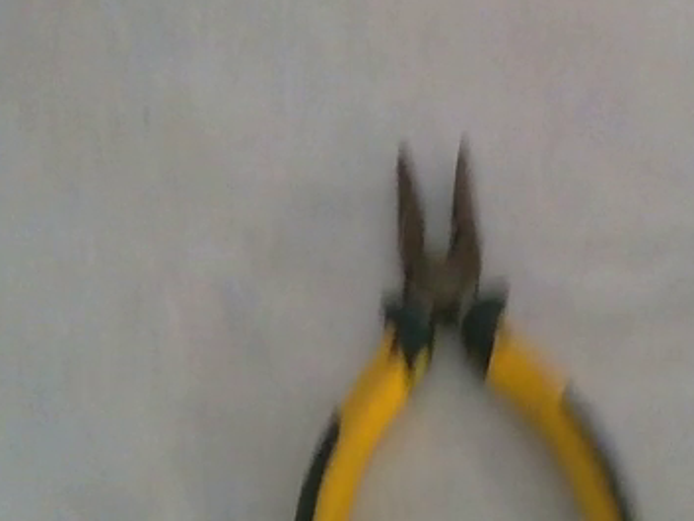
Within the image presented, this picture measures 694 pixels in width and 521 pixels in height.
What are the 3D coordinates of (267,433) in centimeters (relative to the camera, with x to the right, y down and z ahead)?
(-2.1, 4.6, 20.8)

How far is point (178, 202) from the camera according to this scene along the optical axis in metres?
0.267

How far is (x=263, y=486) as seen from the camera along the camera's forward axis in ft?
0.650

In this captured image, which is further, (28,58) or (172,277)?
(28,58)

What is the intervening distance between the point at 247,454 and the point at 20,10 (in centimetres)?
24.6

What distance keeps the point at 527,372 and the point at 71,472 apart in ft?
0.396

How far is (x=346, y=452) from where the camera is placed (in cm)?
18.7

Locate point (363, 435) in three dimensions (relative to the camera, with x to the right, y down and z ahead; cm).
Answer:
(0.4, 4.3, 19.0)

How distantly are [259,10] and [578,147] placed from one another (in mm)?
152

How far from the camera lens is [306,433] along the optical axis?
0.206 metres

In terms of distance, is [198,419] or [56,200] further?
[56,200]

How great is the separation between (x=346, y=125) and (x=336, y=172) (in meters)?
0.024

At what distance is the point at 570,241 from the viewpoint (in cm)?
23.5

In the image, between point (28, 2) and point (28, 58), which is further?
point (28, 2)

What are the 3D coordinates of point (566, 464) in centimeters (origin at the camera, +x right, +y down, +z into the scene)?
(5.3, 4.9, 18.0)

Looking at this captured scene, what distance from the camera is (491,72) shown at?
11.50 inches

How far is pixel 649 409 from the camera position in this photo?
196mm

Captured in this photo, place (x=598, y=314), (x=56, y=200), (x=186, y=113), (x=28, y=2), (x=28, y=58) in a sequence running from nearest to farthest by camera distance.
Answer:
(x=598, y=314), (x=56, y=200), (x=186, y=113), (x=28, y=58), (x=28, y=2)

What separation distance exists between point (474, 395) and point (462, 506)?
0.031 m

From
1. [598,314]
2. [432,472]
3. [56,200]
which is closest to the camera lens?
[432,472]

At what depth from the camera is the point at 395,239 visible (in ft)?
0.801

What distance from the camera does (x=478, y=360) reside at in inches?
7.98

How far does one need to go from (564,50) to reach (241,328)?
0.167m
